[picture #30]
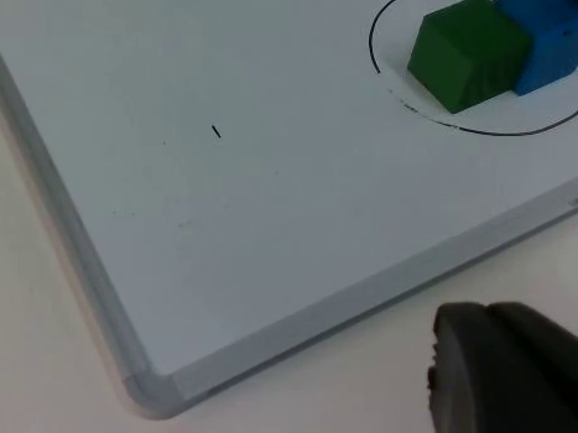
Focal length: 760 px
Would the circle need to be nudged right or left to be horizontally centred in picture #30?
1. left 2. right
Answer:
1.
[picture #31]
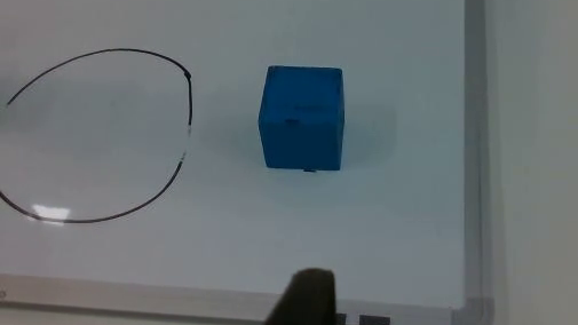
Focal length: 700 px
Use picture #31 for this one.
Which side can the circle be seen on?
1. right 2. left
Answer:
2.
